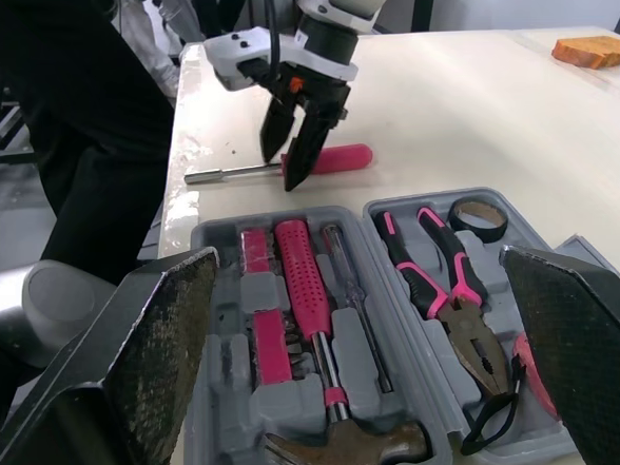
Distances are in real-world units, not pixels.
The spot at pixel 451,134 lies at a distance from the spot at pixel 413,361 of about 29 cm.
Of the spot at pixel 131,353 and the spot at pixel 585,84, the camera is closer to the spot at pixel 131,353.
Relative to the camera, the spot at pixel 185,180 sits at a depth of 39 cm.
The z-distance from the camera to the spot at pixel 108,315 is 6 cm.
Seen from the camera, of the spot at pixel 473,255 and the spot at pixel 413,361 the further one is the spot at pixel 473,255.
The spot at pixel 451,134 lies at roughly 44 cm from the camera.
From the spot at pixel 585,84 to the spot at pixel 185,180 it is 54 cm.
Straight-line distance, the spot at pixel 131,353 to the spot at pixel 473,255: 26 cm.
